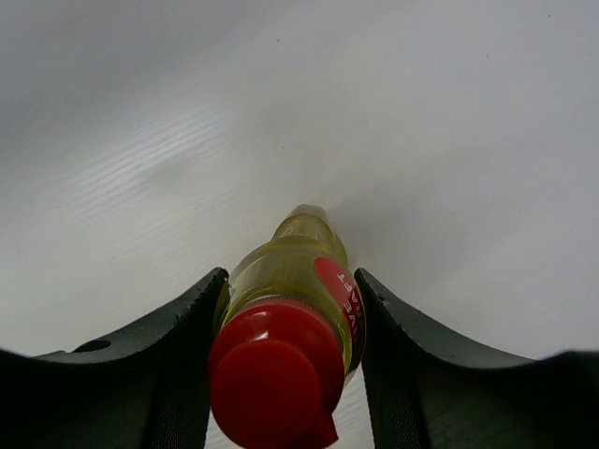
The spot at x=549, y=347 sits 0.263 meters from the camera.
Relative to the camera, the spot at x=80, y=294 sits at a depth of 0.266 meters.
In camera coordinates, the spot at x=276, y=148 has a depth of 0.274 meters.
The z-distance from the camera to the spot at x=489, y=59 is 0.280 meters.
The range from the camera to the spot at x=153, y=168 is 0.273 meters.
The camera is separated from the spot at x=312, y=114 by 0.276 meters.
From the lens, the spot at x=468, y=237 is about 0.269 meters away.
